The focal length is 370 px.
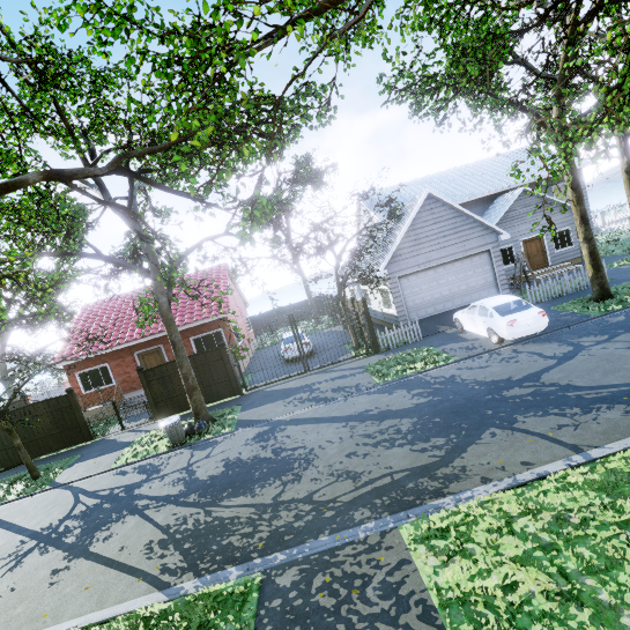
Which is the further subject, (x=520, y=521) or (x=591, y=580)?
(x=520, y=521)

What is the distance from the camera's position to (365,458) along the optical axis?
8.28 metres

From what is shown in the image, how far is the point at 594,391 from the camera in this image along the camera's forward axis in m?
8.28

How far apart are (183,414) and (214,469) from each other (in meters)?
7.37

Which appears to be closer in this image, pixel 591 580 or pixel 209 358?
pixel 591 580

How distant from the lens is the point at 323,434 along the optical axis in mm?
10295

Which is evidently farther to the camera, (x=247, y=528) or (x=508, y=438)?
(x=508, y=438)

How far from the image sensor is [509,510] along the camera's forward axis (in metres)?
5.50

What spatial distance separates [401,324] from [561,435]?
34.1 feet

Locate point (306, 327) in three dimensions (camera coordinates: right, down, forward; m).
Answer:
(-0.76, 1.25, 33.63)

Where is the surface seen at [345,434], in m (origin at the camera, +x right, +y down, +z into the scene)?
(0.81, 3.24, 9.87)

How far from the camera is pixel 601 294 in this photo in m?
14.8

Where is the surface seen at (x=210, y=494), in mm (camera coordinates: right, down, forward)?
(-2516, 4341, 8718)

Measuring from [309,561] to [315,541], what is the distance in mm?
451

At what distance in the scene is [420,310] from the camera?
63.1 feet

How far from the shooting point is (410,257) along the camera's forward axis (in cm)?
1892

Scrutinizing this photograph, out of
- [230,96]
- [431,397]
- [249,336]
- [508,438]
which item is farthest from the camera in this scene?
[249,336]

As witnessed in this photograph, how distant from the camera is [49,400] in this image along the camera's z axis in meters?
16.2

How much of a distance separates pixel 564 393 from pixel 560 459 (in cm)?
277

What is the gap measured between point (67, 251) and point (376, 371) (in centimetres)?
1335

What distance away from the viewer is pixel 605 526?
468cm

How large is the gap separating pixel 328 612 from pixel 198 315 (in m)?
18.9

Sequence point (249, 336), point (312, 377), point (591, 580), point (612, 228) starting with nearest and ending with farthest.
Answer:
point (591, 580)
point (312, 377)
point (249, 336)
point (612, 228)
